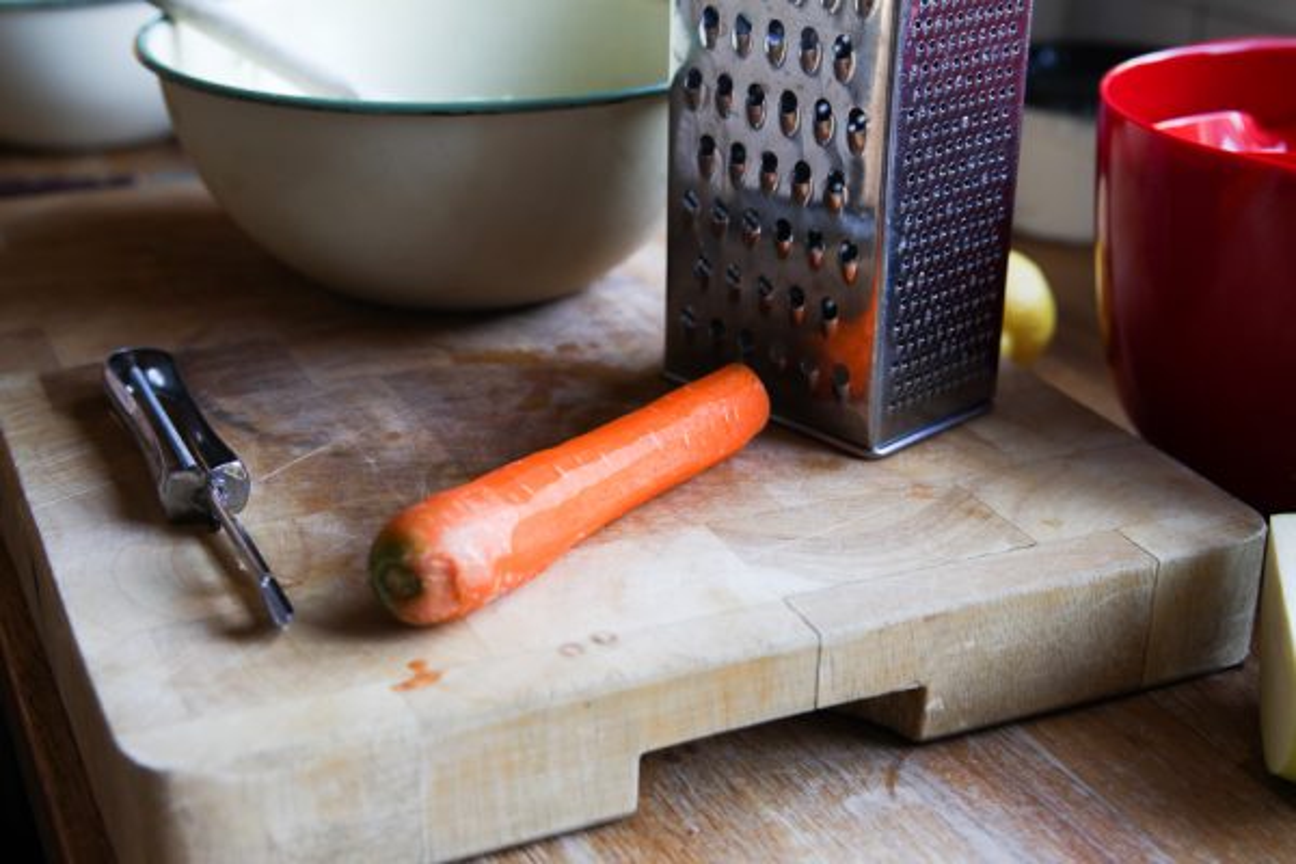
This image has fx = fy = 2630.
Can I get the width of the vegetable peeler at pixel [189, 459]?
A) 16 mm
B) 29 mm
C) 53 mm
B
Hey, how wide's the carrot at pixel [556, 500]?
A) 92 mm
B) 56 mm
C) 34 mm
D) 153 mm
C
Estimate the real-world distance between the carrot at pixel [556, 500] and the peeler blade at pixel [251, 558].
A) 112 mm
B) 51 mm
A
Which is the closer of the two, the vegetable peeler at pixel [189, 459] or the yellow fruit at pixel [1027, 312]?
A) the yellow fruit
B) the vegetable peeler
B
